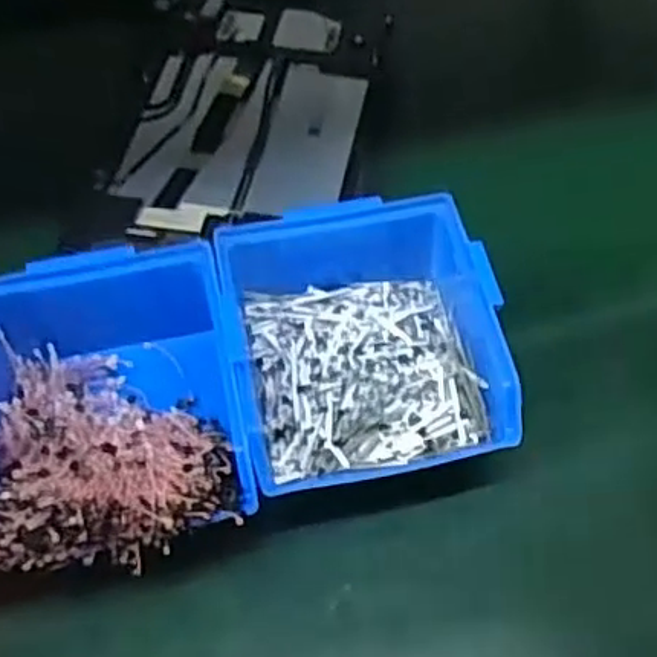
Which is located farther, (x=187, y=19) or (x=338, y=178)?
(x=187, y=19)

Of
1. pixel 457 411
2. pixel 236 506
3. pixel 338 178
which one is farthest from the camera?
pixel 338 178

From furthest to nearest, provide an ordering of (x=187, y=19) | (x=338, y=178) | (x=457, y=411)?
(x=187, y=19) → (x=338, y=178) → (x=457, y=411)

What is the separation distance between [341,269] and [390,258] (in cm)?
2.7

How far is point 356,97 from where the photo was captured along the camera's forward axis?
56.4 centimetres

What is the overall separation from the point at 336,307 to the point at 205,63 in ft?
0.697

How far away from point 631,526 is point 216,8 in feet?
1.435

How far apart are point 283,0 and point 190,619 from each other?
0.471 m

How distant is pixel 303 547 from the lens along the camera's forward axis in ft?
1.315

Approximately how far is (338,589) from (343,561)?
0.042ft

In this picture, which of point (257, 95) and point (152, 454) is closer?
point (152, 454)

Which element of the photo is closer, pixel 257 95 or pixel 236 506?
pixel 236 506

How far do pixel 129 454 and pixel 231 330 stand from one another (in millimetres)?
71

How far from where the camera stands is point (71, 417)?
413mm

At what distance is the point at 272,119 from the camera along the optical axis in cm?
56.2

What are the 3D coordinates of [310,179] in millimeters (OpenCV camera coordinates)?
(-8, -85, 529)

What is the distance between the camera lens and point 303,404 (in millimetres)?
425

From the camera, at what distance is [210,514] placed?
0.369 metres

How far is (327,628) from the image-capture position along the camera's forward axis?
38.3cm

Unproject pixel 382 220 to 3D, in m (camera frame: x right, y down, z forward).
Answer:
(0.029, -0.054, 0.454)

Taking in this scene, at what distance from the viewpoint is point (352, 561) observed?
0.396 metres

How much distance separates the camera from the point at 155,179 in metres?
0.534

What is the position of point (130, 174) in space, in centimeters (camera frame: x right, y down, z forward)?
(-11.1, -8.6, 53.4)
